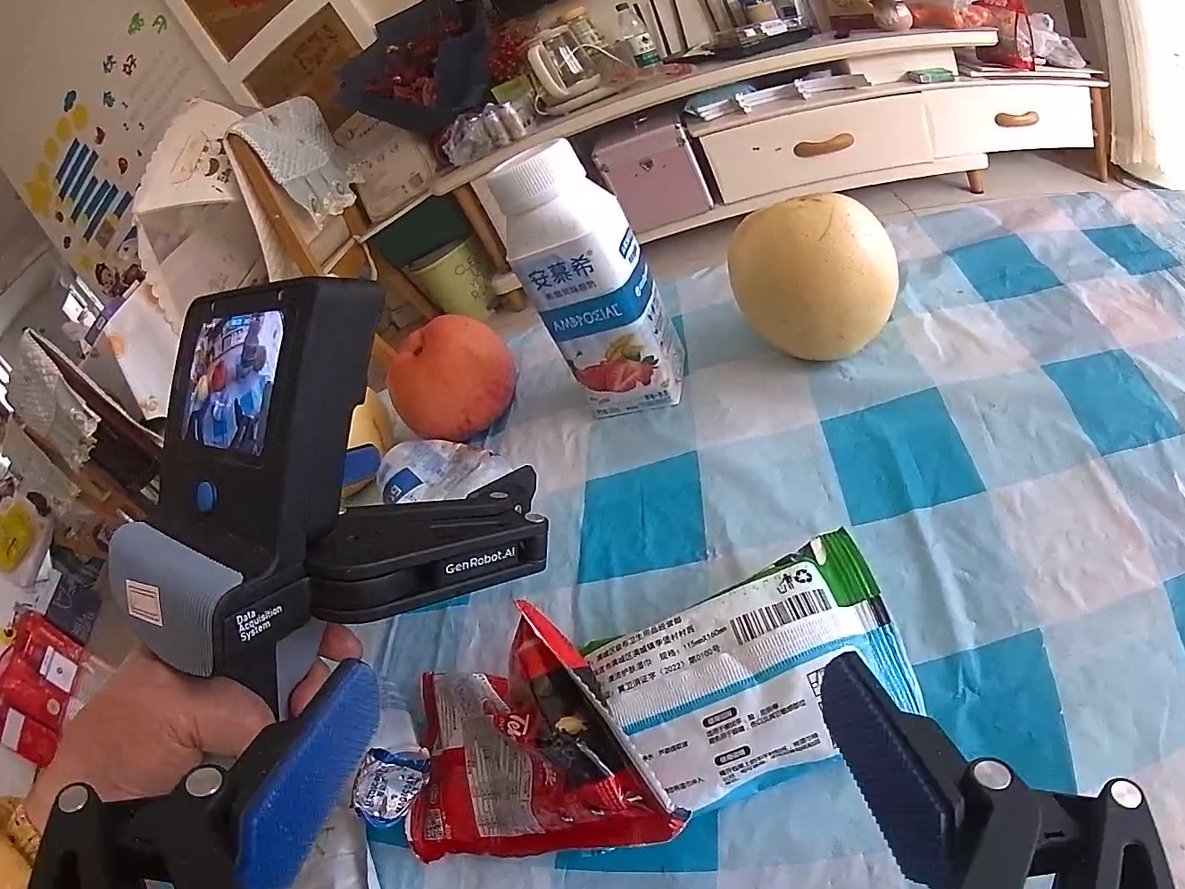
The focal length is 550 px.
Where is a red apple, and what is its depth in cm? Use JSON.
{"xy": [455, 375], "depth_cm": 29.2}
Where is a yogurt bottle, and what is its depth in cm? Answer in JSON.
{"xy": [574, 250], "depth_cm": 20.9}
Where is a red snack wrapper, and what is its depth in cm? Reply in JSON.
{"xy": [534, 769], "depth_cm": 15.7}
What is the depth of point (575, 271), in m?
0.216
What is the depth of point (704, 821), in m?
0.149
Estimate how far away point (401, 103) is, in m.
1.015
